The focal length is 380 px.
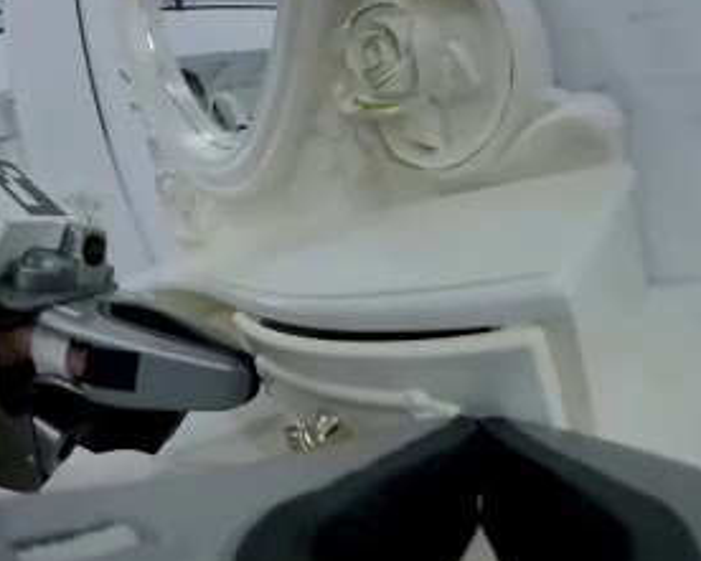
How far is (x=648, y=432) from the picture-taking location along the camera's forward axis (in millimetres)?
119

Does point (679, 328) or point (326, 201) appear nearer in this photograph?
point (679, 328)

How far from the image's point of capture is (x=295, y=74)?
0.934ft

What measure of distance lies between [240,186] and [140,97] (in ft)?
1.05

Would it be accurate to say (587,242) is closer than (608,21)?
Yes

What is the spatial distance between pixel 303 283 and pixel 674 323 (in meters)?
0.19

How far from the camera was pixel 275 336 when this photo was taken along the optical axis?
6.39 inches

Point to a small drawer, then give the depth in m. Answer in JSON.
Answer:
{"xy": [410, 351], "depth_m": 0.120}

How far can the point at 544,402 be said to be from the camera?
0.326ft

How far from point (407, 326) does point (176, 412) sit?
14.4 cm

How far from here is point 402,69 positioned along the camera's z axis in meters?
0.20

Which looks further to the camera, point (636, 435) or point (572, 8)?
point (572, 8)

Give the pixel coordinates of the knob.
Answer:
(313, 427)

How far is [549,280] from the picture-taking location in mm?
85

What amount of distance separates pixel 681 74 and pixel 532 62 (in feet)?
0.27

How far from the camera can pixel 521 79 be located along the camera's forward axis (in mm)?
167

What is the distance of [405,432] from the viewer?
10.5 cm

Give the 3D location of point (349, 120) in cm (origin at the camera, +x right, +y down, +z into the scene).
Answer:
(-0.5, -12.0, 28.1)

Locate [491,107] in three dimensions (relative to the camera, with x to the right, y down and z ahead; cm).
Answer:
(7.4, -9.7, 18.9)
